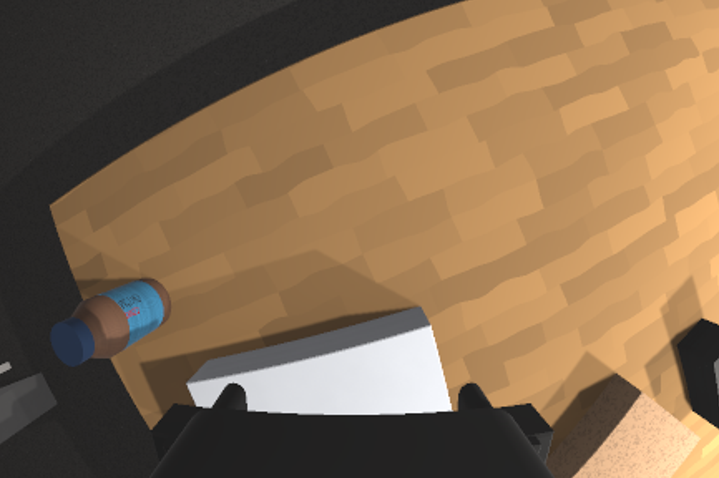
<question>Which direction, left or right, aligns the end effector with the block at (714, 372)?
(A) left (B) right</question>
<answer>B</answer>
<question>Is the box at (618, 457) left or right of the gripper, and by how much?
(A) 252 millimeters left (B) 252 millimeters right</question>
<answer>B</answer>
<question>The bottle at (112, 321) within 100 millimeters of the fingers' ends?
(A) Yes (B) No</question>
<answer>B</answer>
